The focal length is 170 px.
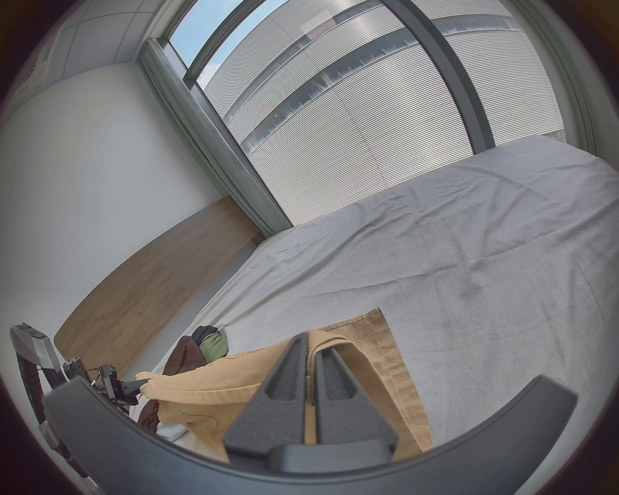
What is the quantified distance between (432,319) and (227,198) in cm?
138.5

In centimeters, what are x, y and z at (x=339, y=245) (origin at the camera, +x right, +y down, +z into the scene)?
(10.3, -0.7, 55.8)

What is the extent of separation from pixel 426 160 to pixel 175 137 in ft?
5.931

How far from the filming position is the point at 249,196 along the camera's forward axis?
44.72 inches

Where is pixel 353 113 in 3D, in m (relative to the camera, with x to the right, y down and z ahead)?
(0.243, -0.734, 0.750)

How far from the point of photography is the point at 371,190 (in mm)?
948

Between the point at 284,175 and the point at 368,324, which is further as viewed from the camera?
the point at 284,175

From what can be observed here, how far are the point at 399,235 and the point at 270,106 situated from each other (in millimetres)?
1100

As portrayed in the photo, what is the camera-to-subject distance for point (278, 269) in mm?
681

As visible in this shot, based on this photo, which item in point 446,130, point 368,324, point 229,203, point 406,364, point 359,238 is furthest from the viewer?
point 229,203

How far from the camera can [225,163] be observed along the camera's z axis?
1.023 meters

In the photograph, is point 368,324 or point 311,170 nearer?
point 368,324

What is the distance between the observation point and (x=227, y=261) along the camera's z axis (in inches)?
42.09

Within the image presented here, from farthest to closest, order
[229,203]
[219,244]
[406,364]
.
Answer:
1. [229,203]
2. [219,244]
3. [406,364]

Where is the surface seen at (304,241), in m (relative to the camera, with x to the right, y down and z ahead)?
(-0.021, -0.032, 0.810)

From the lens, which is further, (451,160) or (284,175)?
(284,175)

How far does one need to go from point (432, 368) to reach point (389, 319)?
0.105 metres

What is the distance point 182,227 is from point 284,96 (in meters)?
1.031

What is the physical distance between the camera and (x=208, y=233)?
101.5cm

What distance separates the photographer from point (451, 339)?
0.162 metres

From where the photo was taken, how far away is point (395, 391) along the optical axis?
151 millimetres

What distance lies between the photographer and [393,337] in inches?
8.63

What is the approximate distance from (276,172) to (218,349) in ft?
3.573
